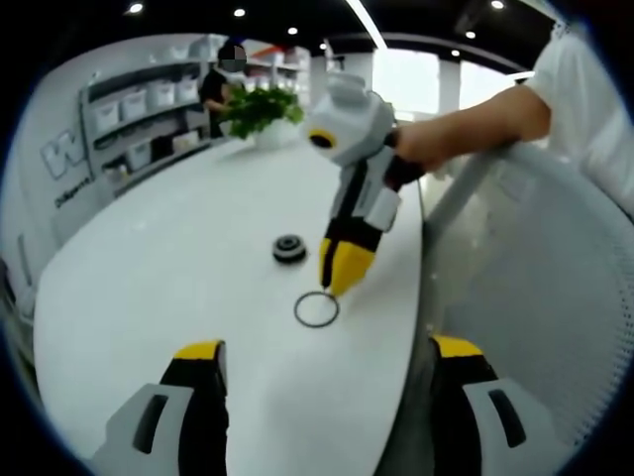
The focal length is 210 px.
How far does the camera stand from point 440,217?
0.980 feet

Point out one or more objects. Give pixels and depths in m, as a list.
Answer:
- plant [263,106]: 0.657 m

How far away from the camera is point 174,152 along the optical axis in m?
1.741

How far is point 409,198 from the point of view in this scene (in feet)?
1.285

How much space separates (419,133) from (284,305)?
22.6 cm

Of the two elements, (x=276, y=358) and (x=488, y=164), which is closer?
(x=276, y=358)

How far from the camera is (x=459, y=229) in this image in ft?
0.814

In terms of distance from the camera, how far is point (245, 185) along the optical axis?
0.483m

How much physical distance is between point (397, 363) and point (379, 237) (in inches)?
4.42

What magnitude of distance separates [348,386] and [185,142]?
2.673 m

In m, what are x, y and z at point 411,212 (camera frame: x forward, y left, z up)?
(0.348, -0.157, 0.057)

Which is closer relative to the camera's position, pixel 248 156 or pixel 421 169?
pixel 421 169

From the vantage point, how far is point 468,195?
0.247 m

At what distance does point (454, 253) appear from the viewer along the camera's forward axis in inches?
9.35

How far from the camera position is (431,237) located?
301mm

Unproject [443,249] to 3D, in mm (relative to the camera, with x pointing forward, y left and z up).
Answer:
(262, -169, -6)

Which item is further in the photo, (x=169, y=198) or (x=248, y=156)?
(x=248, y=156)

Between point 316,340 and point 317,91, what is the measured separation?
534.1 cm
